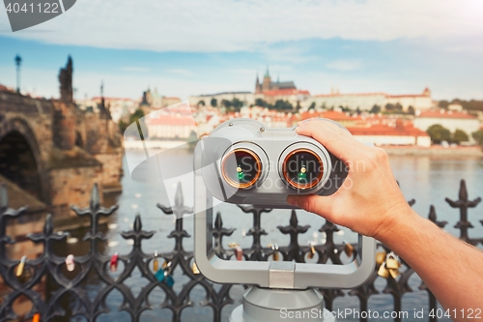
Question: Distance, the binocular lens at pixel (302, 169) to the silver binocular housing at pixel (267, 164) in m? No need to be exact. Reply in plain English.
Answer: That's roughly 0.05 metres.

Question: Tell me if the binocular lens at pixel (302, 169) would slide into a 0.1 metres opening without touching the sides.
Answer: Yes

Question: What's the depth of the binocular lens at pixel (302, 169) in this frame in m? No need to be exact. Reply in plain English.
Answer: Roughly 1.05 metres.

